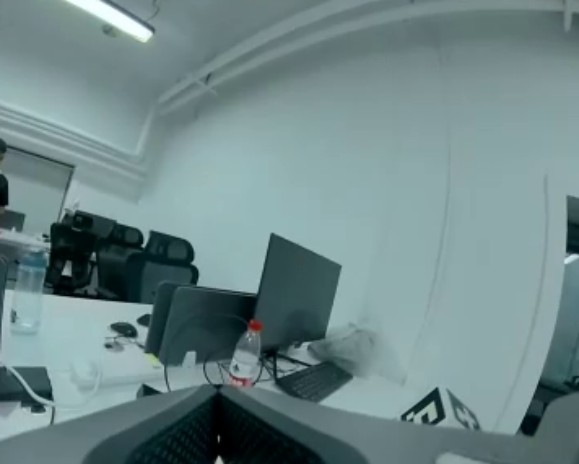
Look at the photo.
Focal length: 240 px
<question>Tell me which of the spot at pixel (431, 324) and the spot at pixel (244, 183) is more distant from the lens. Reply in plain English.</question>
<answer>The spot at pixel (244, 183) is further.</answer>
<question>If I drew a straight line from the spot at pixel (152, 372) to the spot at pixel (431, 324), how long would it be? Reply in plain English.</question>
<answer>Roughly 4.0 feet.</answer>
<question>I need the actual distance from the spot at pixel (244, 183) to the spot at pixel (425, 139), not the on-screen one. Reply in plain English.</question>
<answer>Roughly 4.4 feet.</answer>
